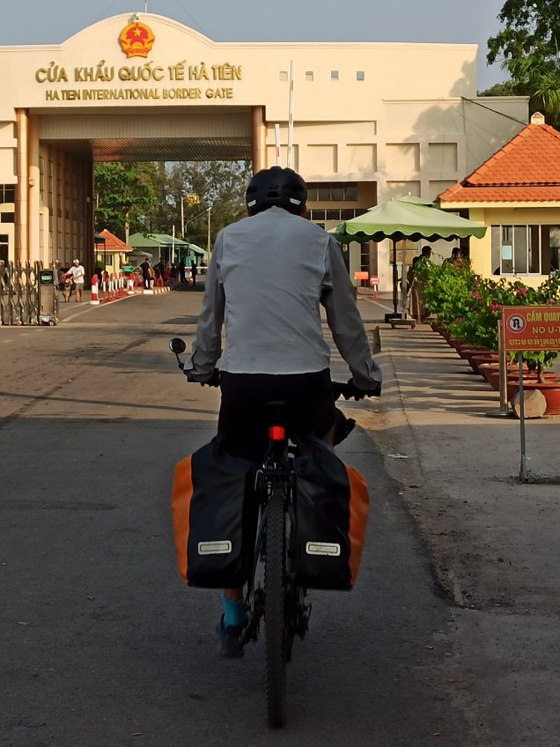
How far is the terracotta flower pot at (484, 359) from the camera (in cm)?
1651.6
